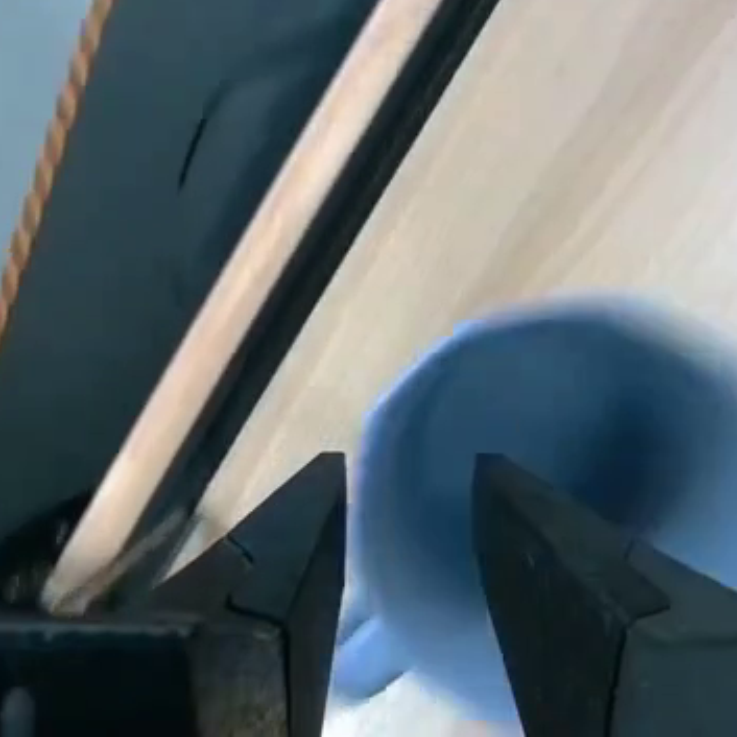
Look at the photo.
Query: Zoomed in at the bottom of this image and scrolling up, which of the blue mug at (587, 389) or the wooden strip at (314, 155) comes into view first?
Result: The blue mug.
Query: To keep a tool well away from the wooden strip at (314, 155), on which side of the blue mug at (587, 389) should it wait, left or right in the image?
Result: Right.
Query: Which vertical edge of the frame is the closest one to the blue mug at (587, 389), right or left?
Result: Right.
